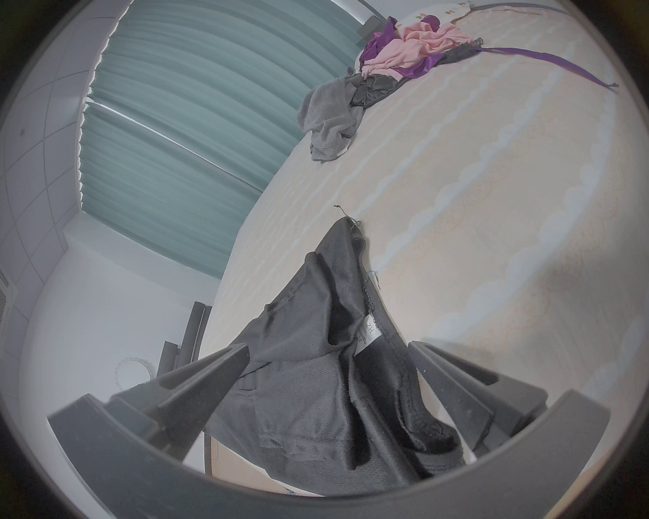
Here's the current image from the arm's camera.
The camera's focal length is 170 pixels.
Along the viewing direction, how far away is the spot at pixel [438, 315]?
Roughly 0.3 ft.
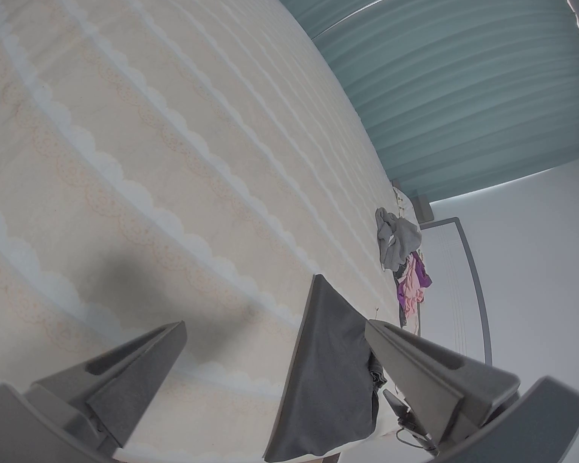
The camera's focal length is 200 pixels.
Along the viewing direction, how far away is the spot at pixel [188, 163]?
Roughly 0.5 ft.
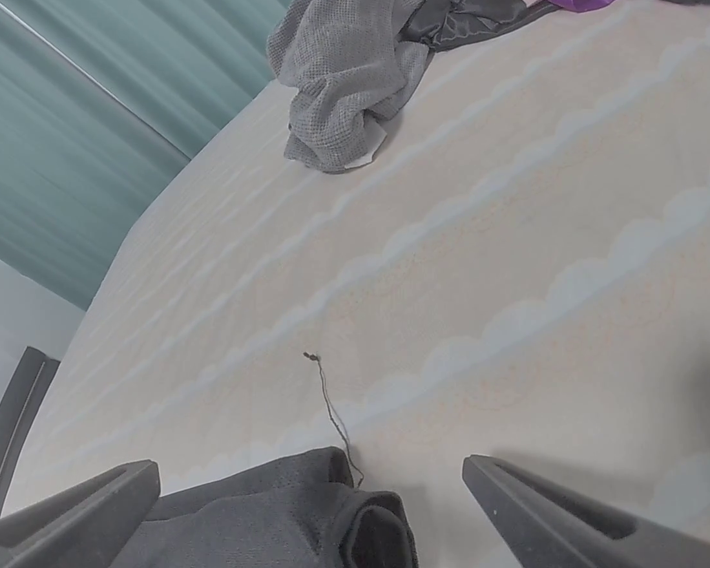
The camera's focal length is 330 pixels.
Along the viewing direction, how far away is the spot at pixel [336, 151]?
Roughly 0.8 ft.
